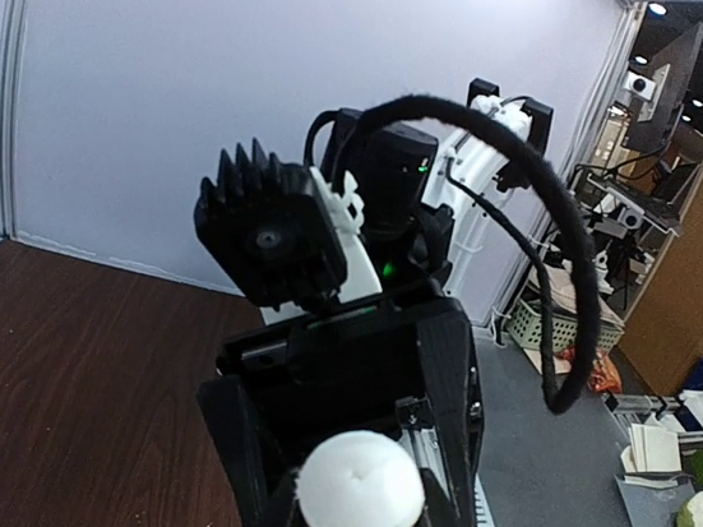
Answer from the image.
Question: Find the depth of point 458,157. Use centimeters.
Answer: 34.2

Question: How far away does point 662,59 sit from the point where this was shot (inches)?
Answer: 22.7

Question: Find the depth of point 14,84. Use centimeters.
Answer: 54.8

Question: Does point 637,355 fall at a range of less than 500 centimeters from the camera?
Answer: yes

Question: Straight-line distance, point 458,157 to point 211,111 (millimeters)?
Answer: 455

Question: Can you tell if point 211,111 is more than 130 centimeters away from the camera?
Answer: no

